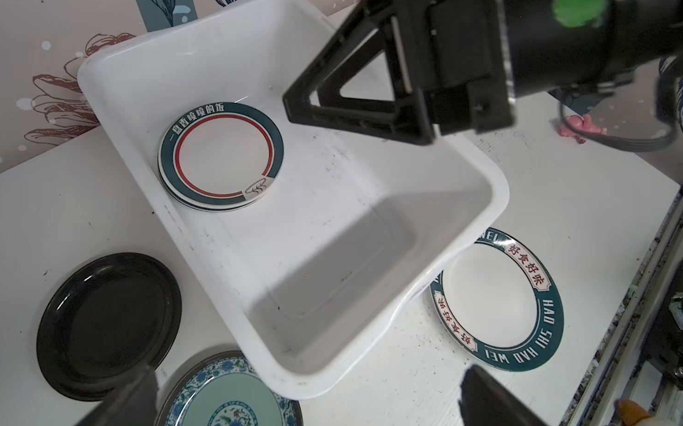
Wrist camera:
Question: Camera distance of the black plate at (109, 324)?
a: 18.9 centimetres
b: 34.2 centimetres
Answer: b

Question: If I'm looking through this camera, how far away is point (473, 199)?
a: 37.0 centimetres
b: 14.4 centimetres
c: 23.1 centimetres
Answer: a

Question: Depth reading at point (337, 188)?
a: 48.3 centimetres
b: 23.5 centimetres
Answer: a

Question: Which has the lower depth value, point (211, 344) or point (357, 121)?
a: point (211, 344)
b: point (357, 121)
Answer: b

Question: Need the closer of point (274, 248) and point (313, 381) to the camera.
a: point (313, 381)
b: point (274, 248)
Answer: a

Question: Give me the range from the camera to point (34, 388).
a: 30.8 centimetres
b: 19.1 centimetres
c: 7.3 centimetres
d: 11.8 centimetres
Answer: a

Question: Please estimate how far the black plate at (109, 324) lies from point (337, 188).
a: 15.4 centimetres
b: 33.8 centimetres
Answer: b

